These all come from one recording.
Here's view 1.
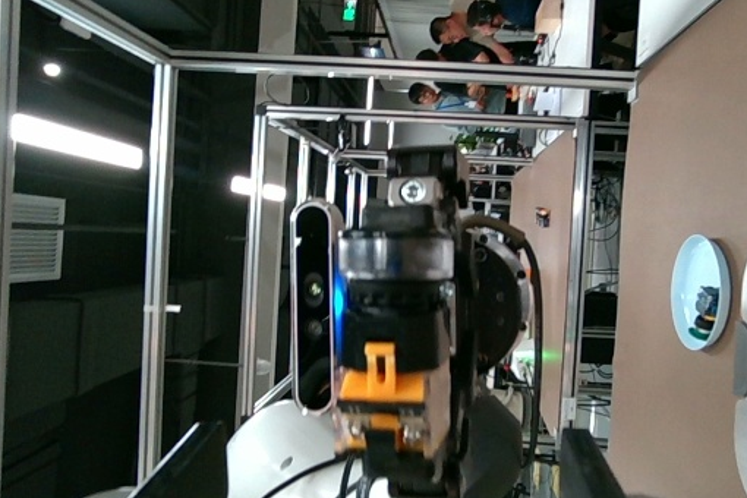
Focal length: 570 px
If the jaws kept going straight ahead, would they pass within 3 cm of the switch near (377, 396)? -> Yes.
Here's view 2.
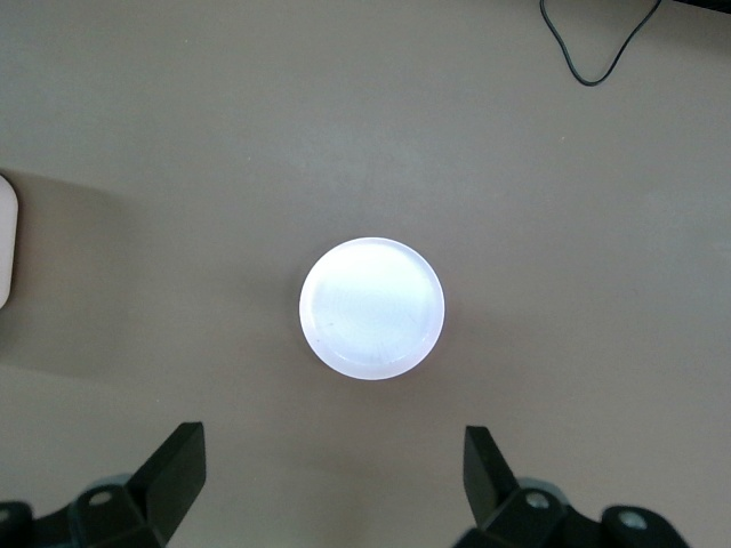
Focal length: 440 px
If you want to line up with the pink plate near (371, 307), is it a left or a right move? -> Right.
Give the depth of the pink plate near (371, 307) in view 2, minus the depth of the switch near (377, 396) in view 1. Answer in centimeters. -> 41.0 cm.
